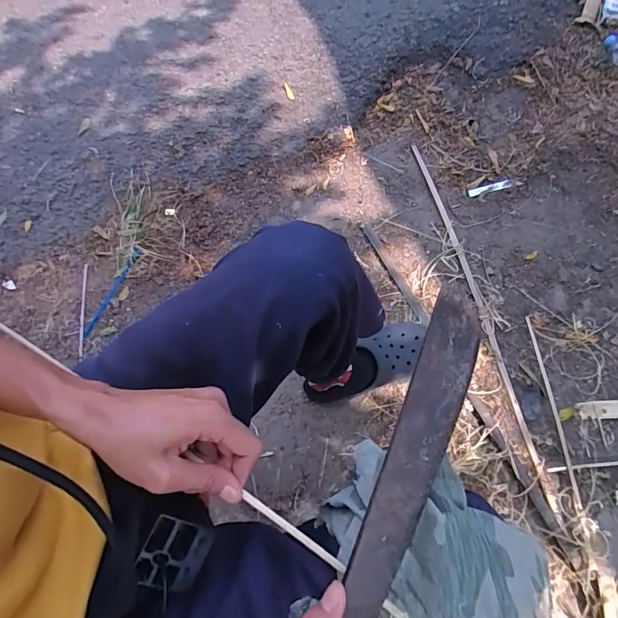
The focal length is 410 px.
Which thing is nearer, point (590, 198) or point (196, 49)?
point (590, 198)

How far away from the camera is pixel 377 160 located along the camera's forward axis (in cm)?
111.0

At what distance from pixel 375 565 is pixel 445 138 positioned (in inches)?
43.56

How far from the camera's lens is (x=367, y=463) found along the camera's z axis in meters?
0.385

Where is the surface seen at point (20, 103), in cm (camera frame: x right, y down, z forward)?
(-88.8, -64.5, 123.2)

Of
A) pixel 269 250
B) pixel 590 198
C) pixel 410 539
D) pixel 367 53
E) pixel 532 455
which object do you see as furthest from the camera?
pixel 367 53

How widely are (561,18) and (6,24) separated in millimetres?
1977

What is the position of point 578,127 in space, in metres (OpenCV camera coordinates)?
(0.778, -0.525, 1.072)

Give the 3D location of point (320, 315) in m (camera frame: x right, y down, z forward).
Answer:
(0.012, 0.003, 0.386)

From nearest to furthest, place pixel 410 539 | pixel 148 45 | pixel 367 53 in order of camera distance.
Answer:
1. pixel 410 539
2. pixel 367 53
3. pixel 148 45

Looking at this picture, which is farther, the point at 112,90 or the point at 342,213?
the point at 112,90

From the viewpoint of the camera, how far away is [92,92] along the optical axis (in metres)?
1.225

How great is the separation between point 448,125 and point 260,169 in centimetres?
56.7

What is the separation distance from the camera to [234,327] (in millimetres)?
381

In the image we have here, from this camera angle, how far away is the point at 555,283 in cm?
92.9

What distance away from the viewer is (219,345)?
1.285ft

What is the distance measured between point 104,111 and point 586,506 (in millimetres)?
1541

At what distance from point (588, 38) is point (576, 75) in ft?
0.476

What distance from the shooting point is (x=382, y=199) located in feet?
3.480

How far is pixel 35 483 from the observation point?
14.75 inches

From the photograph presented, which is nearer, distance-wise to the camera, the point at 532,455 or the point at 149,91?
the point at 532,455

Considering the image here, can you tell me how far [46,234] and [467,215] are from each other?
110.3 cm

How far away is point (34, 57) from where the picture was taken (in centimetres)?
133.4
